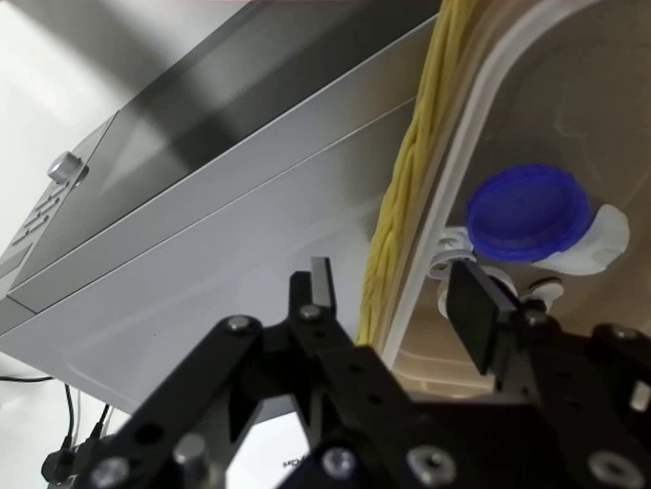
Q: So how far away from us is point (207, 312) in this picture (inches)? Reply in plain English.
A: Measured from the camera, point (207, 312) is 11.7 inches away.
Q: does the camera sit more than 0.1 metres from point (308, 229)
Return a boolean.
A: True
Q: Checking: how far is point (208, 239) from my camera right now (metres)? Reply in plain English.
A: Measured from the camera, point (208, 239) is 0.251 metres away.
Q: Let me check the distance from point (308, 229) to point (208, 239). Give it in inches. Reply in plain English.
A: As the crow flies, point (308, 229) to point (208, 239) is 2.2 inches.
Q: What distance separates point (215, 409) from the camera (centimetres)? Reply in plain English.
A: From the viewpoint of this photo, point (215, 409) is 9.8 centimetres away.
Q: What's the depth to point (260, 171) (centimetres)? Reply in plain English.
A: The depth of point (260, 171) is 21.9 centimetres.
